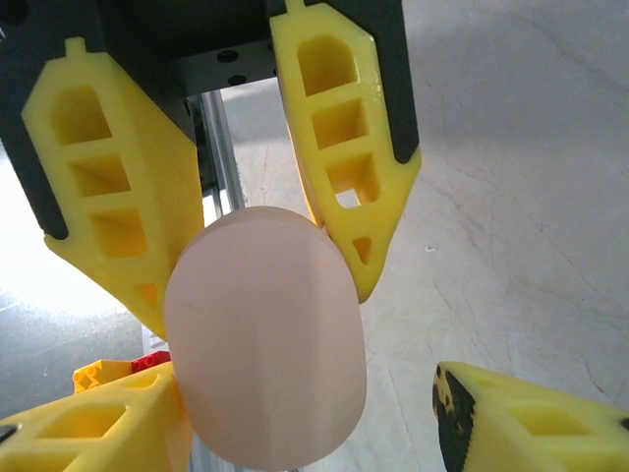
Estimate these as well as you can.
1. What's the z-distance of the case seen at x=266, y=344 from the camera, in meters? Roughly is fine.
0.08 m
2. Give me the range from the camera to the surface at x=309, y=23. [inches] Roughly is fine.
3 in
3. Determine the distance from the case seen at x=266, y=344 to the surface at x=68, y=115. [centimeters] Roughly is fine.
6 cm
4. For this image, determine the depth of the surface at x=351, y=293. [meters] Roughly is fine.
0.08 m
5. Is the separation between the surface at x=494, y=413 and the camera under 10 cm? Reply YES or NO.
YES
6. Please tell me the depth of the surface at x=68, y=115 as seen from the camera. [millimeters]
75 mm
